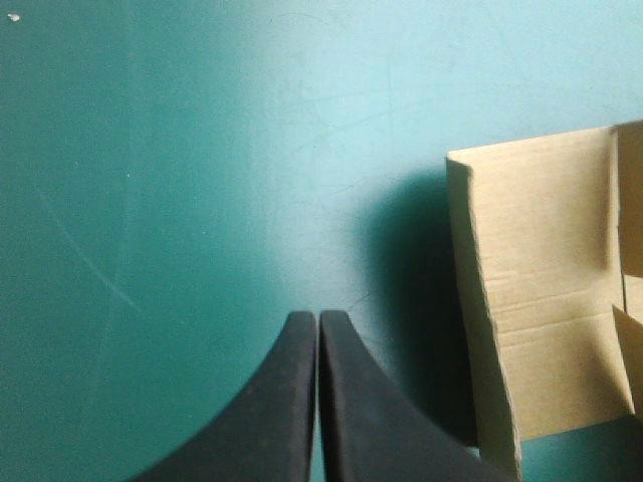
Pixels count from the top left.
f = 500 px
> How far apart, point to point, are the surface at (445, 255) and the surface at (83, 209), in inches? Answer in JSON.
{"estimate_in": 8.5}
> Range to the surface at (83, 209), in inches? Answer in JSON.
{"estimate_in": 11.2}
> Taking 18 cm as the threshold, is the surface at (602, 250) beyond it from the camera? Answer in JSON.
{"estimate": true}
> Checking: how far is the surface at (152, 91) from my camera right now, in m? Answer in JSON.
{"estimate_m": 0.295}
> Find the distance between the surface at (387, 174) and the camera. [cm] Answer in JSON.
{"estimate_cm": 30.7}
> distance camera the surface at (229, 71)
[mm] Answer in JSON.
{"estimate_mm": 302}
